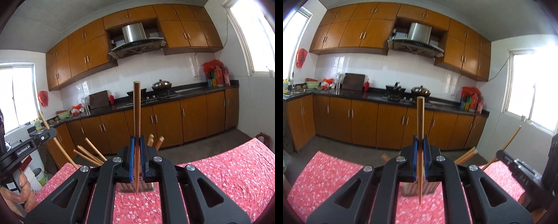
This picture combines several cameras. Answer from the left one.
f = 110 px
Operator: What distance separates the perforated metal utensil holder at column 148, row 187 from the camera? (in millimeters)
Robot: 309 mm
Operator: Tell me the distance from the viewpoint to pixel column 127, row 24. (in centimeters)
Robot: 131.9 cm
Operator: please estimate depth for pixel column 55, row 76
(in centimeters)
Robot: 163.7 cm
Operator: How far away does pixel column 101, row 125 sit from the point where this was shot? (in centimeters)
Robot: 151.5 cm
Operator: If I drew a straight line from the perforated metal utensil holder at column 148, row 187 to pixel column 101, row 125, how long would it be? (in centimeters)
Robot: 133.5 cm
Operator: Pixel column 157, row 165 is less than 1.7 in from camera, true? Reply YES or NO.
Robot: NO
